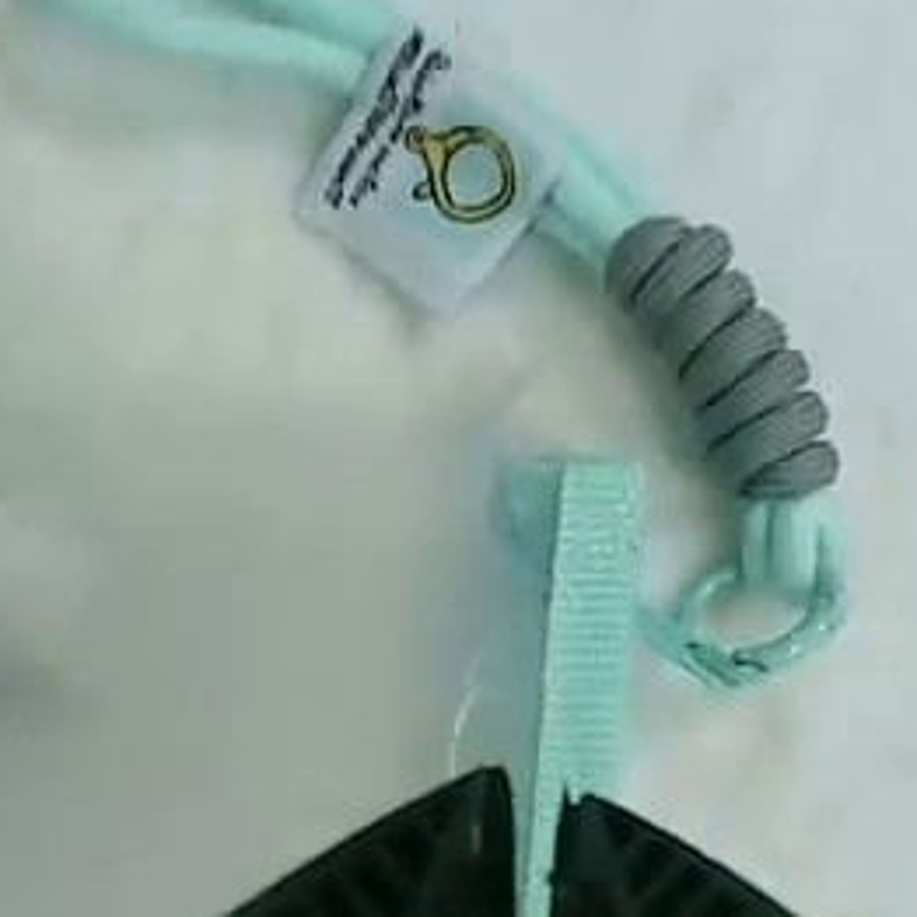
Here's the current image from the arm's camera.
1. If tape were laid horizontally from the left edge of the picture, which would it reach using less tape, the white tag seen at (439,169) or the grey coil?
the white tag
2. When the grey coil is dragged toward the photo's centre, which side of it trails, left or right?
right
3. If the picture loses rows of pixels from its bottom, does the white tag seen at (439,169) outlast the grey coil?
yes
